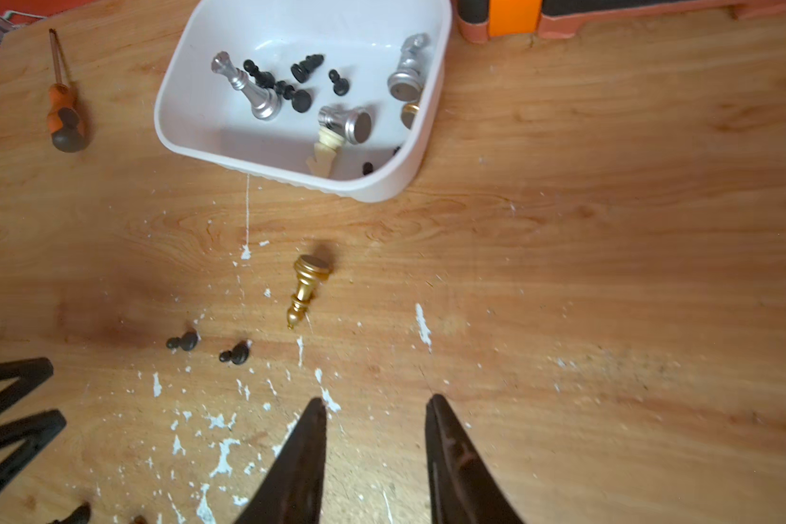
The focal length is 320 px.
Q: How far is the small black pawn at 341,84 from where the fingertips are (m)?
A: 0.273
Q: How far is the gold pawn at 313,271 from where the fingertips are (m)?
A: 0.163
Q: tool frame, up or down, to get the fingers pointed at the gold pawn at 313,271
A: down
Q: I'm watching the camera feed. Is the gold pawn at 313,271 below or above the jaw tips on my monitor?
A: above
